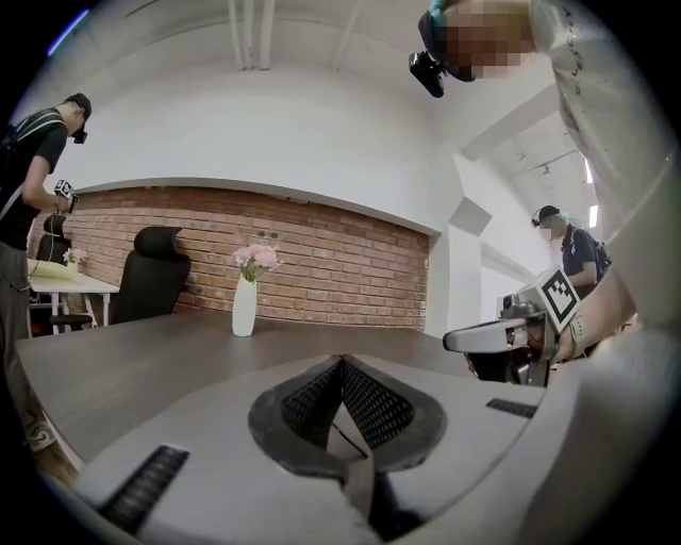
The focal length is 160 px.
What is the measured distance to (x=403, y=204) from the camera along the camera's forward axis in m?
0.960

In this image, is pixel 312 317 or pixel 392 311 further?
pixel 392 311

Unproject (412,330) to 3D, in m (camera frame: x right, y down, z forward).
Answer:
(0.423, 0.354, 0.888)

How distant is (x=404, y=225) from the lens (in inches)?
40.54

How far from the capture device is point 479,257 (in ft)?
3.419

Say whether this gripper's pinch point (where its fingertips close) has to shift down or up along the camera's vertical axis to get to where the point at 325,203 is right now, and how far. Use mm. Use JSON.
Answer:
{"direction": "up", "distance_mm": 456}

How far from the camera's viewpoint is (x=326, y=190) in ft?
2.686

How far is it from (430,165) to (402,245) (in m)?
0.775

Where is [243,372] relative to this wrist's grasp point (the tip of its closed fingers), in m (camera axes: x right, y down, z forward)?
(-0.208, 0.149, 0.152)

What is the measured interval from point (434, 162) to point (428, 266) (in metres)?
0.901

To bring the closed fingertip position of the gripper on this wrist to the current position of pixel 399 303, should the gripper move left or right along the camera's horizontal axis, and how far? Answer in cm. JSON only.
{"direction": "right", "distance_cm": 38.0}

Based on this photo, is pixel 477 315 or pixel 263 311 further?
pixel 477 315

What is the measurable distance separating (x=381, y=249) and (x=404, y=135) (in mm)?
1046

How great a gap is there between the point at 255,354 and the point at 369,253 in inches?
32.81

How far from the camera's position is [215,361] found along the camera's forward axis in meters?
0.269

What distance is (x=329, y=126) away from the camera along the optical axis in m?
0.868

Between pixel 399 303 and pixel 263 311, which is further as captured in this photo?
pixel 399 303

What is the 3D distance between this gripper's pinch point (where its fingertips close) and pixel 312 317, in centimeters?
80.1

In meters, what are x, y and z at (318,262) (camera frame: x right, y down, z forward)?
(-0.135, -0.056, 0.910)

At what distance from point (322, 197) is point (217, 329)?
794 mm

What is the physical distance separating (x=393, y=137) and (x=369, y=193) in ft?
2.128

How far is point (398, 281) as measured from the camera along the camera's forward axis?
1.047 meters

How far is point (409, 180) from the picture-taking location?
1.001 meters

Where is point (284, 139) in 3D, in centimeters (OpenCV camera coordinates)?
(-34.9, -80.2, 77.5)

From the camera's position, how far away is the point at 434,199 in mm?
1058
